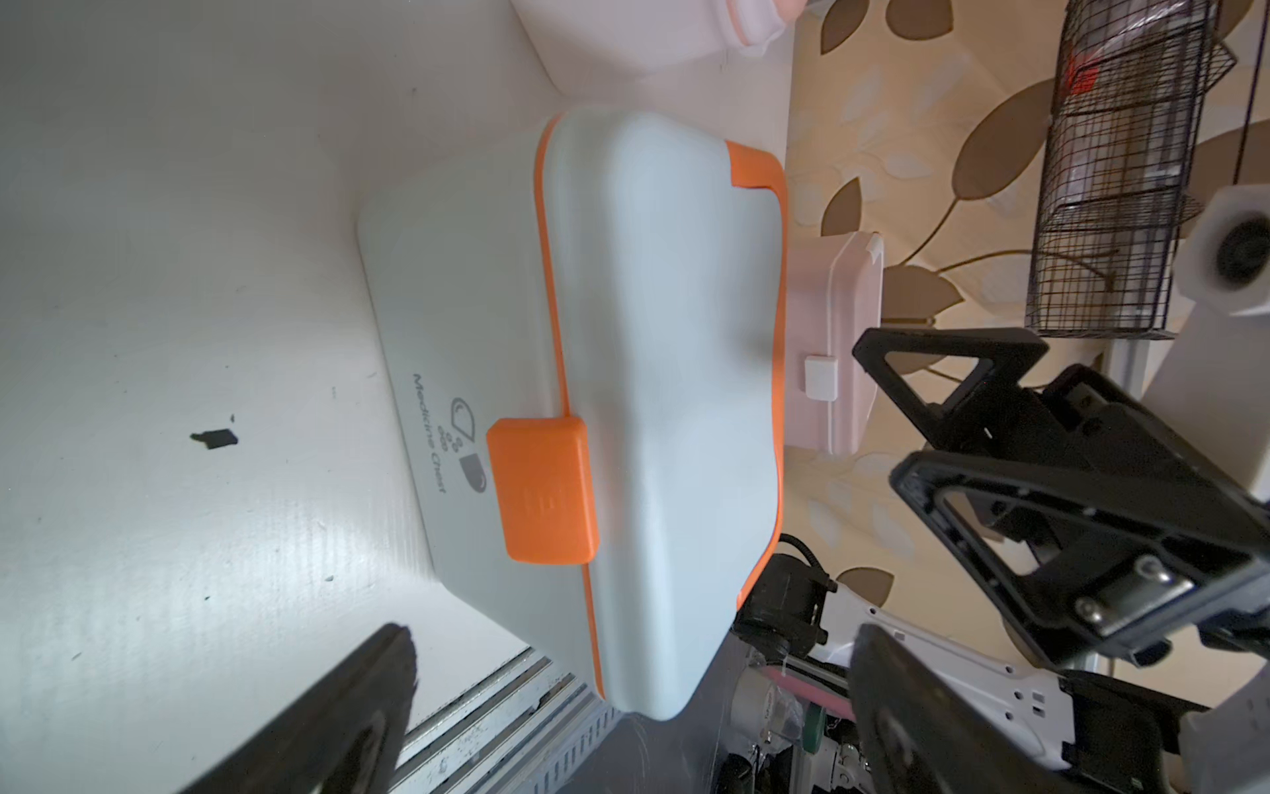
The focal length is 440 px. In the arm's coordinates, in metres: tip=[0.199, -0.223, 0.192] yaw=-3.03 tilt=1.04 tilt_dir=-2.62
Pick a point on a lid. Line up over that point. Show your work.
Lid: pixel (659, 216)
Going straight down, the gripper lands at: (285, 492)
Gap right in the image ≈ 0.045 m
Gap up in the image ≈ 0.095 m
Image right, in the arm's axes = (cos(yaw), sin(yaw)) = (cos(-3.03), sin(-3.03)) = (-0.994, -0.111)
Image up, in the arm's axes = (-sin(yaw), cos(yaw)) = (0.111, -0.994)
Move = gap right × image right + gap up × image up = 0.045 × (-0.994, -0.111) + 0.095 × (0.111, -0.994) = (-0.034, -0.099) m
Target = tip + move = (0.199, -0.223) + (-0.034, -0.099) = (0.165, -0.322) m
Length of the move = √((-0.034)² + (-0.099)²) = 0.105 m
Lined up before the move (within 0.02 m)? 0.105 ≥ 0.02, so no
